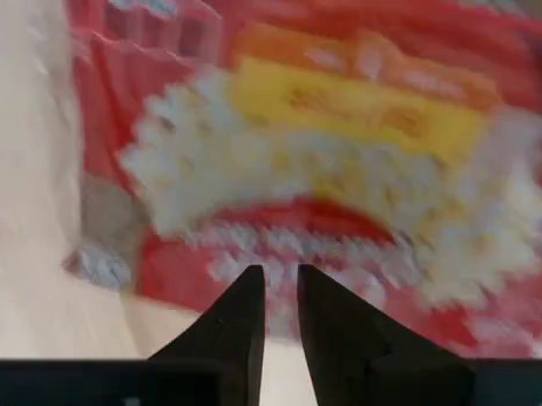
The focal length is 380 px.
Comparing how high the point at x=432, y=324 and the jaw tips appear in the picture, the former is lower.
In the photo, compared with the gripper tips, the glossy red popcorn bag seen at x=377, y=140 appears higher.
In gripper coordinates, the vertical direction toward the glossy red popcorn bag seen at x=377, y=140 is up.
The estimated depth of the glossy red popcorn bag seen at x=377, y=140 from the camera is 113 mm.
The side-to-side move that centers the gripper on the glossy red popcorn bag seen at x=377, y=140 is 28 mm to the right.
